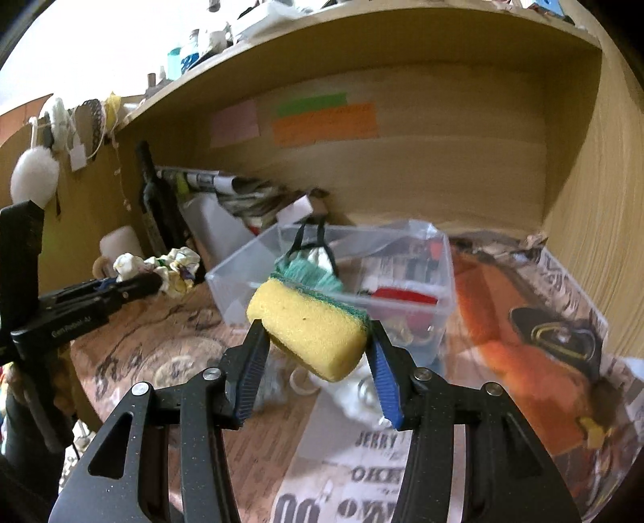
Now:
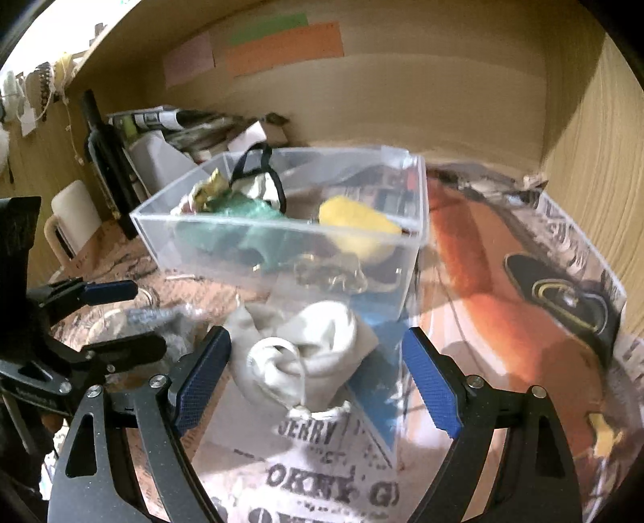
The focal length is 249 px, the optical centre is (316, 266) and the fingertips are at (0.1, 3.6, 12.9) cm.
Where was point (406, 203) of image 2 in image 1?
[432, 272]
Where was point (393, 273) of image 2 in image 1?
[426, 330]
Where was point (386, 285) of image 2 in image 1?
[423, 339]
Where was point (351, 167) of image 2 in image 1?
[384, 239]
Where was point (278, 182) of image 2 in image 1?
[331, 256]
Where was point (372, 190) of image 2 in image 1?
[403, 260]
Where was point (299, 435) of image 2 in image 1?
[371, 445]
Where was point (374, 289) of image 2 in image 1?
[416, 342]
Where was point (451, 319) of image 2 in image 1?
[469, 362]
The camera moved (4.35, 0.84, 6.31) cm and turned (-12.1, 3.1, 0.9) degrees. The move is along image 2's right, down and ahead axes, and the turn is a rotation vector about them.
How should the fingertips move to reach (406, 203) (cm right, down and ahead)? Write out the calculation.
In image 1: (432, 272)
Lens distortion: too large to triangulate
Depth ≈ 28.6 cm
Right of the camera ≈ 11.2 cm
Down from the camera ≈ -7.7 cm
From the fingertips = (right, down, depth) − fingertips = (11.2, -7.7, 28.6) − (0.1, 3.6, 12.9) = (11.1, -11.3, 15.7) cm
Between the fingers? no
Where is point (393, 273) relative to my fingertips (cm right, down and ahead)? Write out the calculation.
In image 1: (426, 330)
Lens distortion: too large to triangulate
Depth ≈ 13.8 cm
Right of the camera = (x − centre x) × depth ÷ focal length = (393 − 316) × 13.8 ÷ 249 = 4.3 cm
Down from the camera = (y − centre y) × depth ÷ focal length = (273 − 266) × 13.8 ÷ 249 = 0.4 cm
From the fingertips = (right, down, depth) − fingertips = (4.3, 0.4, 13.8) − (0.1, 3.6, 12.9) = (4.2, -3.2, 0.9) cm
Between the fingers? no
